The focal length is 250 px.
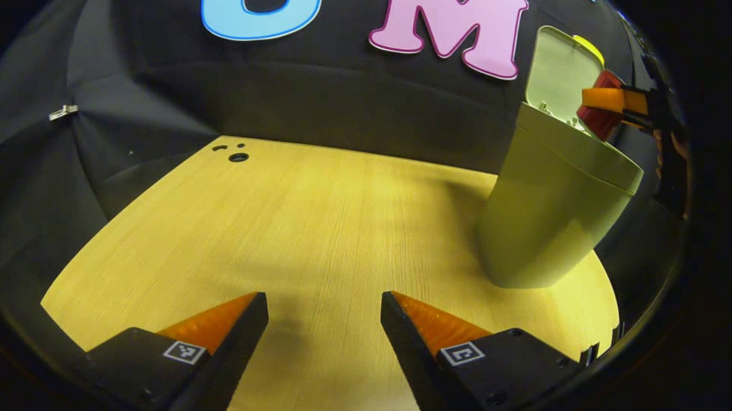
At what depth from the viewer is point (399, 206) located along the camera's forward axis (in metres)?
0.489

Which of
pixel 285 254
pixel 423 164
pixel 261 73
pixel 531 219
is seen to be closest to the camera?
pixel 531 219

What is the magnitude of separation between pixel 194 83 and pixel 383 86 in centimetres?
48.2

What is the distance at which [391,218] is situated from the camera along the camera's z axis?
45.7 centimetres

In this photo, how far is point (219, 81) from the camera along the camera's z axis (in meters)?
0.440

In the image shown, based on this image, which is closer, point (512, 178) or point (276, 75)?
point (512, 178)

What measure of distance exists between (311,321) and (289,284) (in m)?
0.068

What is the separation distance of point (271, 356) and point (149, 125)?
73.0 cm

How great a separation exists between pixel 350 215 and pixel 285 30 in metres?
0.461

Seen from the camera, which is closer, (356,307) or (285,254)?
(356,307)

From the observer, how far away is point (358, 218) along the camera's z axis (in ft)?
1.456

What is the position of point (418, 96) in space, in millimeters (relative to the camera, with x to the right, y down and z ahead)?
(128, -274, 491)

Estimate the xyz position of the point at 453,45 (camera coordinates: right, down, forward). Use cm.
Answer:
(20.6, -37.3, 38.7)

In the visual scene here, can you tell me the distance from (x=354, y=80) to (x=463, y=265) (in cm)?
47.1

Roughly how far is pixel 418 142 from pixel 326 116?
24.4 cm

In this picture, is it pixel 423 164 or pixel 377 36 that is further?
pixel 423 164

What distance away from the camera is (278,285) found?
0.300 meters

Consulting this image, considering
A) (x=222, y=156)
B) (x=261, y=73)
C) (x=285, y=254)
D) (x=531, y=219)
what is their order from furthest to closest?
(x=222, y=156), (x=261, y=73), (x=285, y=254), (x=531, y=219)

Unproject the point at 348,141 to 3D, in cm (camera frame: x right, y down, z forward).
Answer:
(-4.1, -18.6, 60.0)

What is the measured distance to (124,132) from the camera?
1.342 feet

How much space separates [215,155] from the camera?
0.539 meters

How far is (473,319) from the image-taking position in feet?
0.973

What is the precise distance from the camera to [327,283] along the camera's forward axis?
0.319 m
